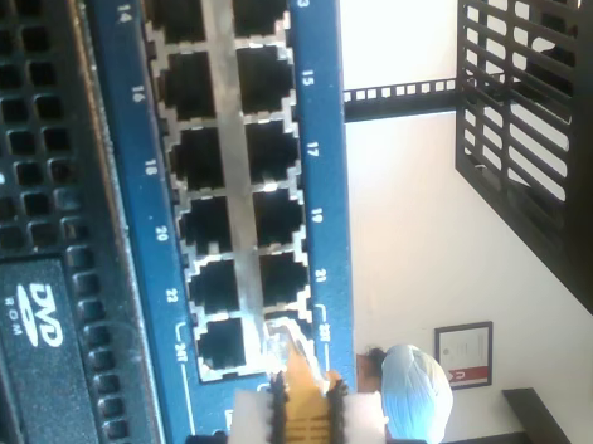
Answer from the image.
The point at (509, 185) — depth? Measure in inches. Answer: 19.5 inches
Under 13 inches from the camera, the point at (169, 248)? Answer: Yes
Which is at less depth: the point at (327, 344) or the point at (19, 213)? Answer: The point at (19, 213)
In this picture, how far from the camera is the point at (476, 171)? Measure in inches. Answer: 22.0 inches
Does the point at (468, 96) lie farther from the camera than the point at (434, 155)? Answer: No
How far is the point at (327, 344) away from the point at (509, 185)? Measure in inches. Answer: 13.9 inches
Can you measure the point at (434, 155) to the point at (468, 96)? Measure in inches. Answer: 93.9 inches
